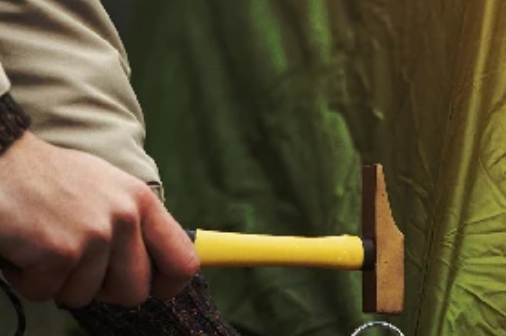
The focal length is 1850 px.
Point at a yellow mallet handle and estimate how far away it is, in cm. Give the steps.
Location: (281, 251)
Edges: (197, 247), (372, 255)
Span in the image = √((372 − 197)² + (255 − 247)²) = 175 px
True span ≈ 11.6 cm
Distance from the camera = focal length × true span ÷ span in the image = 1850 × 11.6 ÷ 175 = 122.6 cm
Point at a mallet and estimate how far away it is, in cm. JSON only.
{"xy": [284, 249], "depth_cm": 122.7}
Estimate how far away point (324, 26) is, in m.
1.48
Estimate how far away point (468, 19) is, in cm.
133.7
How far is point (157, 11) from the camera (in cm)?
167.6
